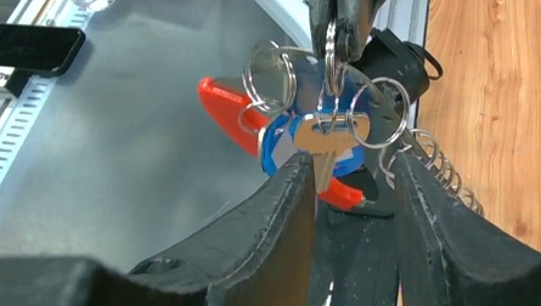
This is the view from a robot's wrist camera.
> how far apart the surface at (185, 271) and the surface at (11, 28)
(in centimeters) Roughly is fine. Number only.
80
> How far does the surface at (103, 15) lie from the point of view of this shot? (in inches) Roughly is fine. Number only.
30
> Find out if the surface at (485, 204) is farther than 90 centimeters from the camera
no
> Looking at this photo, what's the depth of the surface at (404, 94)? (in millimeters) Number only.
421
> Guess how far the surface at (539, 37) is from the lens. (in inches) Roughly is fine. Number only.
23
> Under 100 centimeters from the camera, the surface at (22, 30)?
yes
